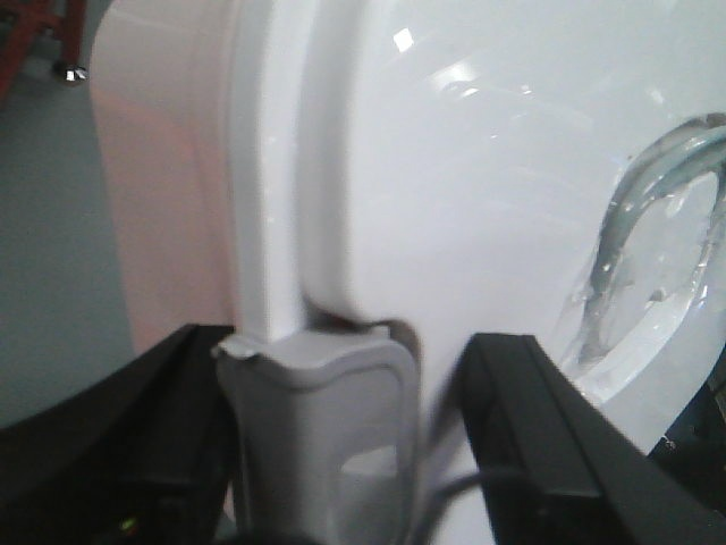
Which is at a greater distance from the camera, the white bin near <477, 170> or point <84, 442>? the white bin near <477, 170>
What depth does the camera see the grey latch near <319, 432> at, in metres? 0.088 m
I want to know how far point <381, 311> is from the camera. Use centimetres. 9.6 cm
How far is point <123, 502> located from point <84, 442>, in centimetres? 1.0 cm
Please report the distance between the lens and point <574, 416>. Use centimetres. 8.4 cm
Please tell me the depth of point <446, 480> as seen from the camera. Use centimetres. 12.8 cm
